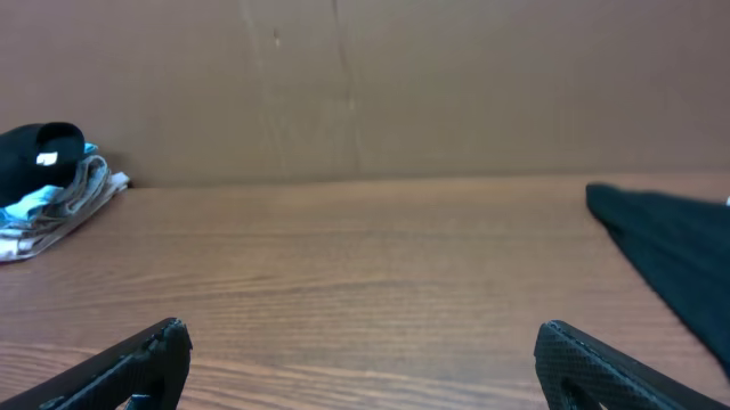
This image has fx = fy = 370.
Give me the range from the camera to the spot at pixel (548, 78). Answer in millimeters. Looks like 529mm.
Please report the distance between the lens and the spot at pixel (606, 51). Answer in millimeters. Looks like 500mm.
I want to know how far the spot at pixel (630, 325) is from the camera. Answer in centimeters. I'd say 33.0cm.
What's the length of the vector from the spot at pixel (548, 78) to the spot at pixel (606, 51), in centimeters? 7.6cm or so.
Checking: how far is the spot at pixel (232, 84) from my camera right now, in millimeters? It's roughly 622mm from the lens.
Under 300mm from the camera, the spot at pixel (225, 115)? No.
